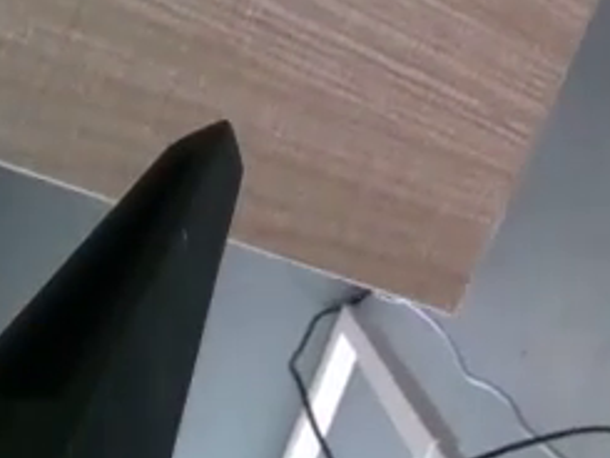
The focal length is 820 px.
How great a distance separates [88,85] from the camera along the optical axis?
0.972ft

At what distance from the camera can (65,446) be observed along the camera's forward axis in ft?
0.261

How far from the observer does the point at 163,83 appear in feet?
0.976

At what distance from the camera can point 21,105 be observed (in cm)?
29.4

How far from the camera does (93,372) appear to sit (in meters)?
0.087
